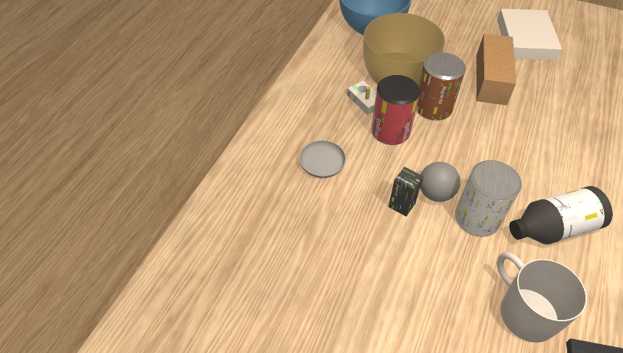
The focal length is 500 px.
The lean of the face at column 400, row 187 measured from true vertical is 1 degree.
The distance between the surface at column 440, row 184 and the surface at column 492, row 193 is 96 millimeters.
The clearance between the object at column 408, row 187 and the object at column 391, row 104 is 109 millimeters.
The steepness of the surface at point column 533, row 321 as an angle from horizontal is 89 degrees.
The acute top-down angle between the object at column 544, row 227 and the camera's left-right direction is 18 degrees.
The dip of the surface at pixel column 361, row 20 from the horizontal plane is 83 degrees.
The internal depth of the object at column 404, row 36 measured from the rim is 85 millimeters.
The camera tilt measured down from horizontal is 52 degrees.
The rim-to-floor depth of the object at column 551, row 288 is 83 millimeters.
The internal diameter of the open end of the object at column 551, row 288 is 85 millimeters.
